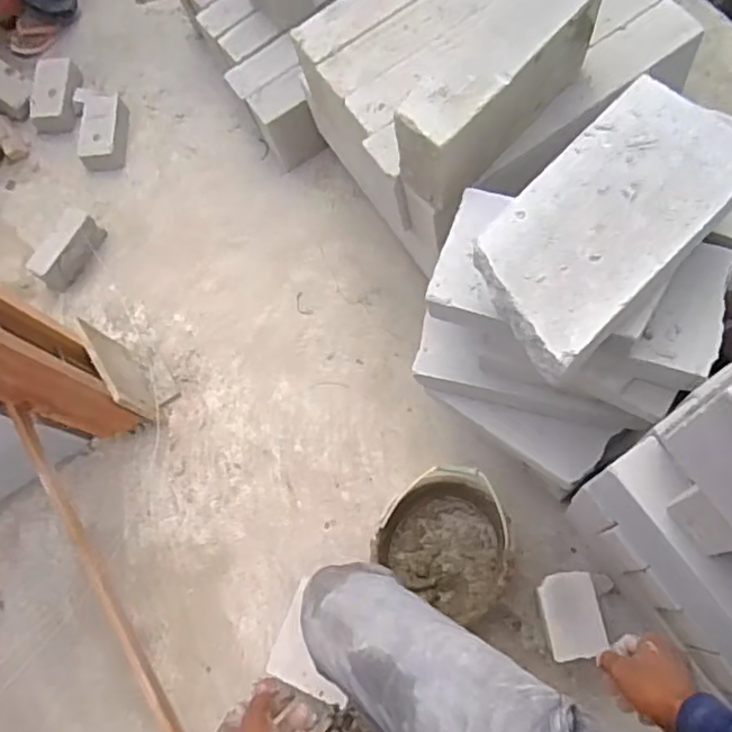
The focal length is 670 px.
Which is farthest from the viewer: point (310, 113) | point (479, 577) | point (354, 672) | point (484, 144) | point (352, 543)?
point (310, 113)

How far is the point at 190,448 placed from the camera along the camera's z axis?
61.40 inches

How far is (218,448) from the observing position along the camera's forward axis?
1.552 metres

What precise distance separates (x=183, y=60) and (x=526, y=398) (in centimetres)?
137.9

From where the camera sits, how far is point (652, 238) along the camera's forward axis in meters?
0.797

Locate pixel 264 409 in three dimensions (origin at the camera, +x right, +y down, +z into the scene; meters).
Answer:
(-0.230, 0.101, 1.565)

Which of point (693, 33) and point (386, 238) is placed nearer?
point (693, 33)

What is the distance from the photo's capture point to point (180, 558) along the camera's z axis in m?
1.489

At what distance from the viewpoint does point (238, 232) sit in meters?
1.701

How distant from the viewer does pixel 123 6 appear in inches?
75.23

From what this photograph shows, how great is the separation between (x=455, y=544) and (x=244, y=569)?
0.472m

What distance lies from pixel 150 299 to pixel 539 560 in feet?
3.564

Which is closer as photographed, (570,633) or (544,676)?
(570,633)

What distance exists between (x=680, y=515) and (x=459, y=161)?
22.98 inches

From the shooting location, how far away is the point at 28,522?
1.561m

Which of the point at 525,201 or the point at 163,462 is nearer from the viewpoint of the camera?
the point at 525,201

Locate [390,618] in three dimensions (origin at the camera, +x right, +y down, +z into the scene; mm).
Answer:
(27, 265, 703)

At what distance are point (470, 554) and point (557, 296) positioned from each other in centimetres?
66.7

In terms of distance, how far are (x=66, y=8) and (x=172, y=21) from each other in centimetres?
27.8

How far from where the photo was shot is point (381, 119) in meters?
1.179

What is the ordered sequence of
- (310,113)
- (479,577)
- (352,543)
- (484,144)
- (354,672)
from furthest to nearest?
(310,113) → (352,543) → (479,577) → (484,144) → (354,672)

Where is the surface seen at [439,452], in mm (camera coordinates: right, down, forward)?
(161, 189, 1461)

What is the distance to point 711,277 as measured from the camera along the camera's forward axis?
88.8cm
